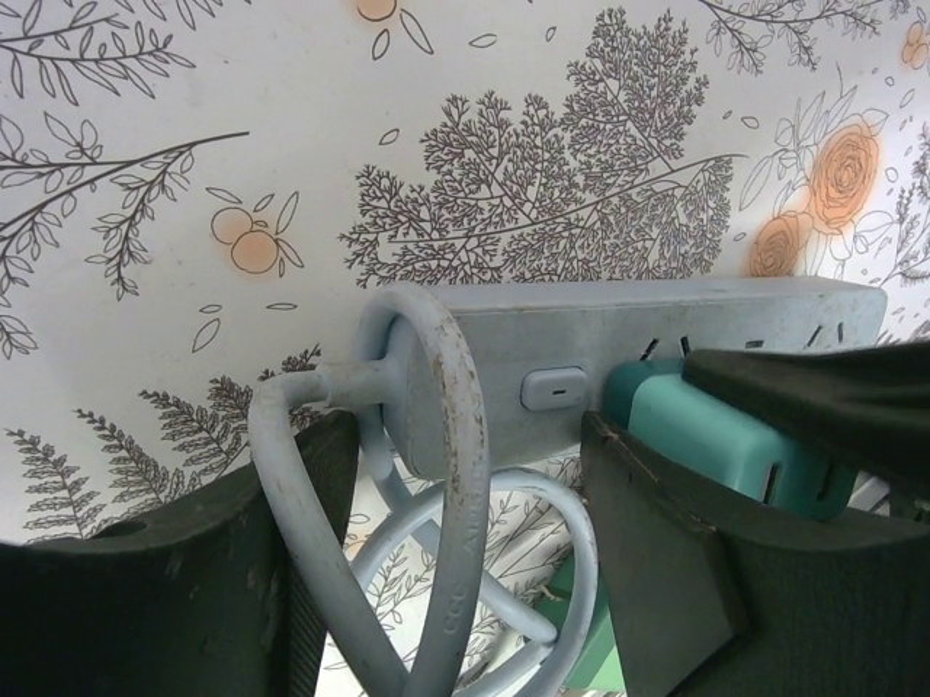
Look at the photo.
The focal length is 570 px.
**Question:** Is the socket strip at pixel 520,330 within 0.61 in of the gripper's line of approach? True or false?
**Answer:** False

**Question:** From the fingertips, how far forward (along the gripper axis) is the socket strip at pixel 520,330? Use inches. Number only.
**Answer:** 0.2

